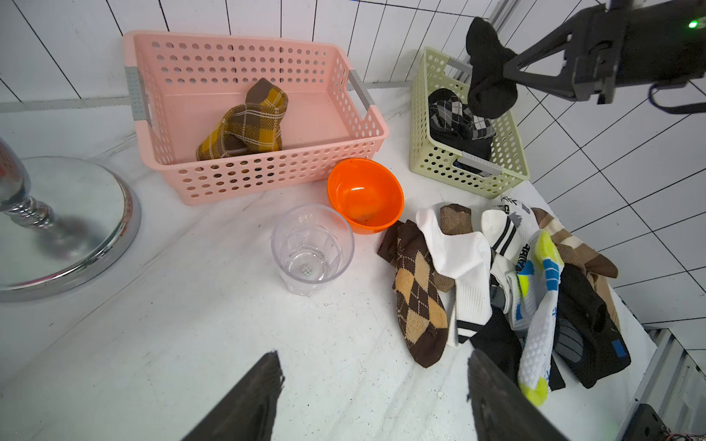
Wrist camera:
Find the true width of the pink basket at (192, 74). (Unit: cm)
29.5
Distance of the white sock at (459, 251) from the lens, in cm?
35.5
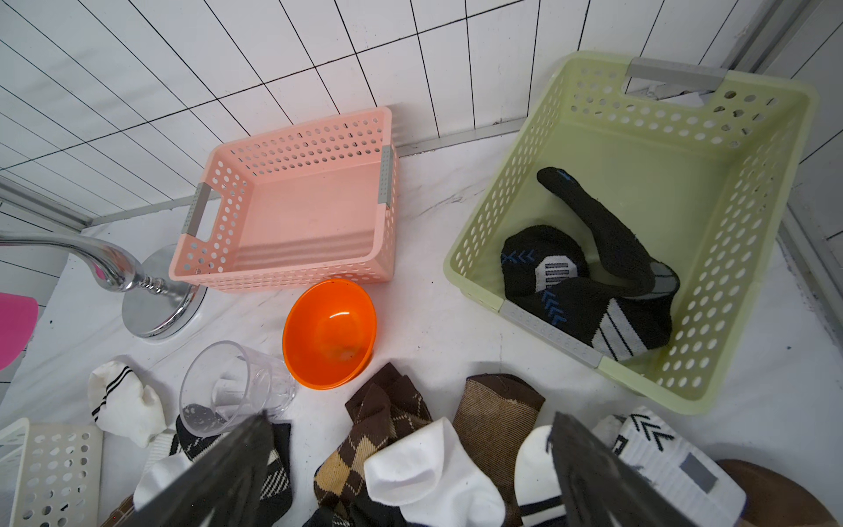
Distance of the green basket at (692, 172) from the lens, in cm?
33.0
